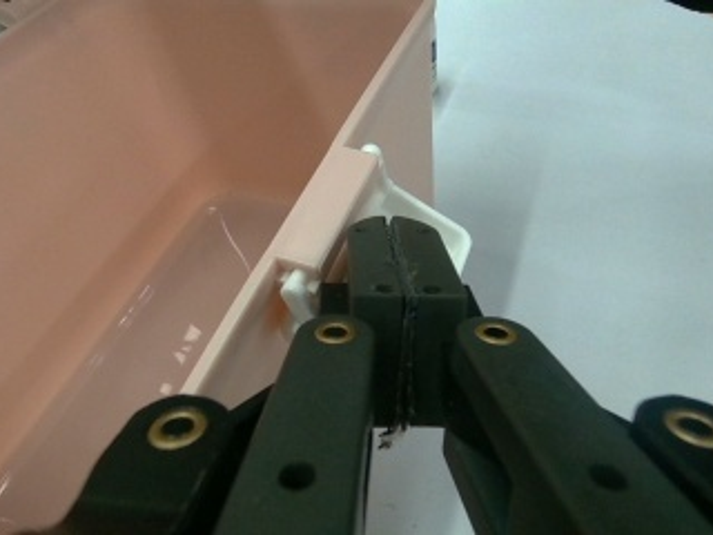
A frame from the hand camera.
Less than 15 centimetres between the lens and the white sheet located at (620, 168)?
no

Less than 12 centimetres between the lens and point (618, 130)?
no

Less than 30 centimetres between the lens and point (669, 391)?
yes

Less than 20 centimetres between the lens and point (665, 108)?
no

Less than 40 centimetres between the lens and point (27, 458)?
yes

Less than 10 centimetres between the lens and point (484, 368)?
yes

